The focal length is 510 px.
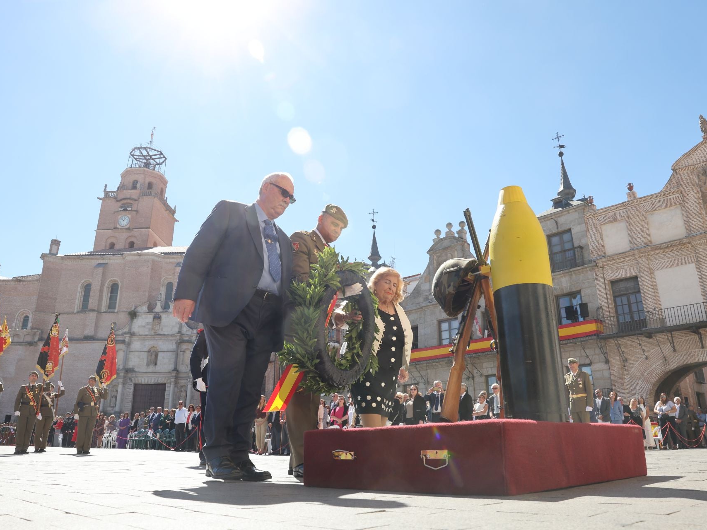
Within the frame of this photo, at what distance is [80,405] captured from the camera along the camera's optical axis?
13.1 m

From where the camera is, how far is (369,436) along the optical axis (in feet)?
10.3

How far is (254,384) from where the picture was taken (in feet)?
13.4

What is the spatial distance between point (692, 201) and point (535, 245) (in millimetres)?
22197

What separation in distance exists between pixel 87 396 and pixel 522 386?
41.3ft

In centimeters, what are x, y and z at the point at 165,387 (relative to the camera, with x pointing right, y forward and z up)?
(-1384, 3779, -900)

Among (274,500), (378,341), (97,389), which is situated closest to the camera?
(274,500)

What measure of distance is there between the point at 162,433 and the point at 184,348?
607 inches

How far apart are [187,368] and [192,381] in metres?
33.4

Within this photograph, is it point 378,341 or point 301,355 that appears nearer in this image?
point 301,355

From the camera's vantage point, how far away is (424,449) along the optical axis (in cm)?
283

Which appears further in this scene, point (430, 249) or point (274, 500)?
point (430, 249)

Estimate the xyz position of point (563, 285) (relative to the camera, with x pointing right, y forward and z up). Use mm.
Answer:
(10086, 24556, -1005)

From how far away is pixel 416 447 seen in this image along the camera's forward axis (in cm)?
287

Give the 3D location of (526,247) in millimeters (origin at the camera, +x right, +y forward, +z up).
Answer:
(1393, 4133, 142)

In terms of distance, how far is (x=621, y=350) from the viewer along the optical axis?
21.6 metres

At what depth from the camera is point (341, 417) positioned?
1504cm

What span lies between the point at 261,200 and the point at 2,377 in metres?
45.7

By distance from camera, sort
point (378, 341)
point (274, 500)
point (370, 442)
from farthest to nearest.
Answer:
point (378, 341)
point (370, 442)
point (274, 500)

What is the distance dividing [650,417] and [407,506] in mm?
19377

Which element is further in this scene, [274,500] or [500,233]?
[500,233]

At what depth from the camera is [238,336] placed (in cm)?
390

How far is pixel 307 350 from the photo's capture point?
12.5 ft
